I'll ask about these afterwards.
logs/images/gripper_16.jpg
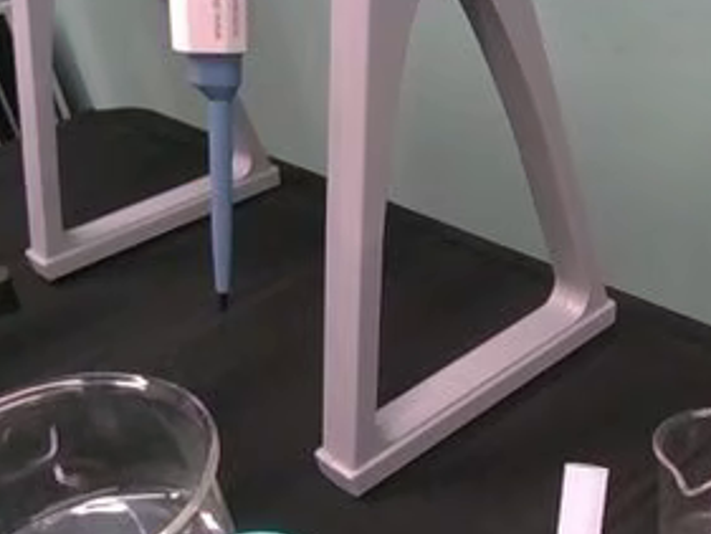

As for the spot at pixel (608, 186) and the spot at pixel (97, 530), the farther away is the spot at pixel (608, 186).
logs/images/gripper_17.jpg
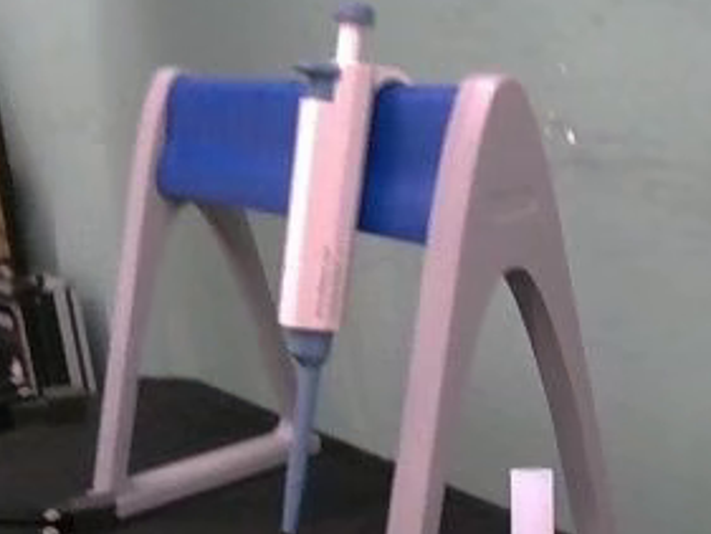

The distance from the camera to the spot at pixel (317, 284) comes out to 45.0 cm.
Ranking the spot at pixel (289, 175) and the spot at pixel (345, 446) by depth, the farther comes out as the spot at pixel (345, 446).
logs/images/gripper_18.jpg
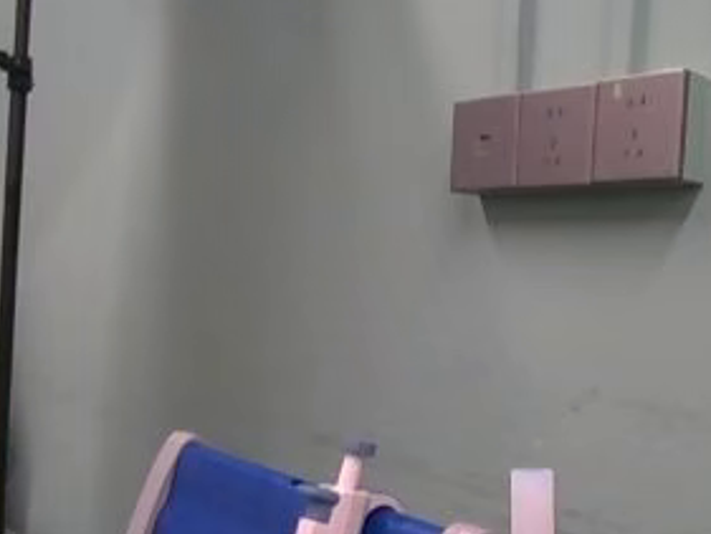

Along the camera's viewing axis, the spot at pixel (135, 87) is 154.1 cm out.
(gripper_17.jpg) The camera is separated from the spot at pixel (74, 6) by 152.7 cm.
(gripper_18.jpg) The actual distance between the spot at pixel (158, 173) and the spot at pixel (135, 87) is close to 15.1 cm.
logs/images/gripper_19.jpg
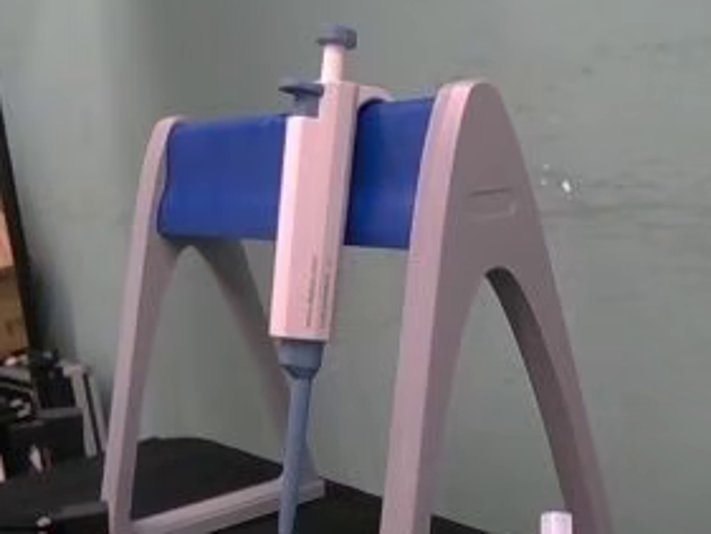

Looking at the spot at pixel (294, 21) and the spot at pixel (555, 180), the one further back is the spot at pixel (294, 21).
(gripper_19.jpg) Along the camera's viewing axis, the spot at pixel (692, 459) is 79.0 cm out.
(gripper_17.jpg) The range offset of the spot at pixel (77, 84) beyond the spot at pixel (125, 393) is 95.3 cm.
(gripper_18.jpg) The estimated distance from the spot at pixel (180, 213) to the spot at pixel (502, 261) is 61.5 cm.
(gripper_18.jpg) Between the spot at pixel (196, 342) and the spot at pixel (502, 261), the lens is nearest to the spot at pixel (502, 261).
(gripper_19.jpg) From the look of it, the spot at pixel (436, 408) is 41.5 cm from the camera.
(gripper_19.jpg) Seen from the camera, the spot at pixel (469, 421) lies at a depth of 99.8 cm.
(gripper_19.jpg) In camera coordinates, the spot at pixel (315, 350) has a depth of 46.3 cm.
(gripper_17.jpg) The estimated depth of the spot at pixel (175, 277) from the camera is 151.9 cm.
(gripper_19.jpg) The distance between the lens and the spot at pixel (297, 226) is 46.0 cm.
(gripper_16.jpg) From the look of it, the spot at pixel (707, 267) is 78.3 cm from the camera.
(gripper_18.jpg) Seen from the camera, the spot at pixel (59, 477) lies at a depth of 168.5 cm.
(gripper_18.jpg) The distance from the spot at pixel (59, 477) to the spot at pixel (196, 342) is 49.2 cm.
